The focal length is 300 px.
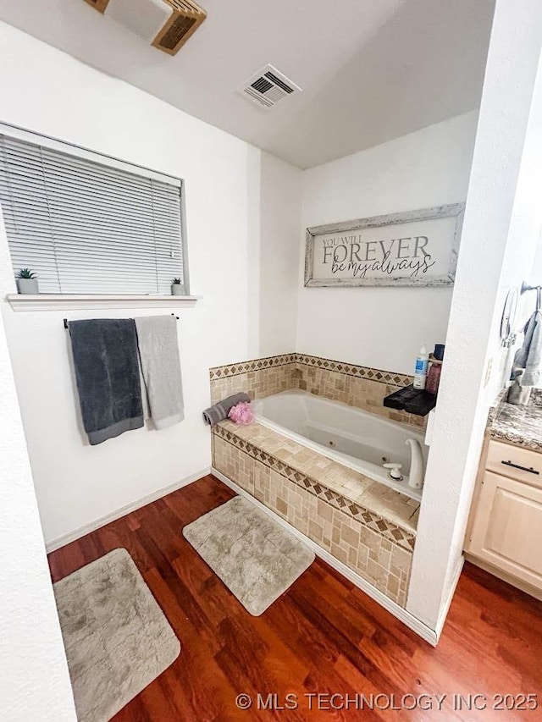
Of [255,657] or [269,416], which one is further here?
[269,416]

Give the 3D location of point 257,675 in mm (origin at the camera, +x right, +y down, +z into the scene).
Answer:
(-55, 1243, 1174)

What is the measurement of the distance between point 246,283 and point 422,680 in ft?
7.82

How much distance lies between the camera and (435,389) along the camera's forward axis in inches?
71.3

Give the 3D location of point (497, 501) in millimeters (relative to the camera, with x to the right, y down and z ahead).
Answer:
(1102, 684, 1442)

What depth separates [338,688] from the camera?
1142mm

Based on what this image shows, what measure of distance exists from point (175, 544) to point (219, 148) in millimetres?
2572

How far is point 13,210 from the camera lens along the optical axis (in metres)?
1.42

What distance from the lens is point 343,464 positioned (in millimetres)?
1751

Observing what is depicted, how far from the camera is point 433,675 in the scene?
118cm

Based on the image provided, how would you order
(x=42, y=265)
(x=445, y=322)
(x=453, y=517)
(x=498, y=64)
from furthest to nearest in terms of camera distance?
(x=445, y=322), (x=42, y=265), (x=453, y=517), (x=498, y=64)

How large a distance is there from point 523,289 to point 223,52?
193cm

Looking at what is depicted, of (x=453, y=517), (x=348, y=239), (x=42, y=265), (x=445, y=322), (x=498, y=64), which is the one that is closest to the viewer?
(x=498, y=64)

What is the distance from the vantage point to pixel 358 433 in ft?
8.08

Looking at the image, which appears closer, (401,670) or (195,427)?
(401,670)

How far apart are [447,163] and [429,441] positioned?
1.78 metres

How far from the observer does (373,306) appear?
236 centimetres

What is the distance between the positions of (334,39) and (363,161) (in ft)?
3.41

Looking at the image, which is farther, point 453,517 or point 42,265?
point 42,265

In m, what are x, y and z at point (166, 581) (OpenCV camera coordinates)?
(-0.54, 1.14, 1.54)

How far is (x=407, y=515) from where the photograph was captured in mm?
1368

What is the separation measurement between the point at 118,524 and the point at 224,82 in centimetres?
265

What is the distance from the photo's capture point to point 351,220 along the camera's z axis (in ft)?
7.76
